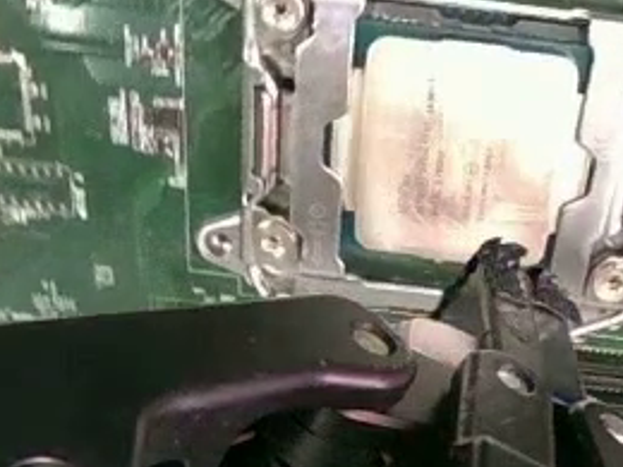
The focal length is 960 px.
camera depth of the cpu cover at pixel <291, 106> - 18.3 centimetres
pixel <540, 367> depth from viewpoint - 12.9 centimetres
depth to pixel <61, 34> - 19.0 centimetres
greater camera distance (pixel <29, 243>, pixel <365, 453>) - Pixel <29, 243>
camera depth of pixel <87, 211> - 20.7 centimetres
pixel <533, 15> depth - 17.2 centimetres
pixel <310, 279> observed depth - 20.0 centimetres
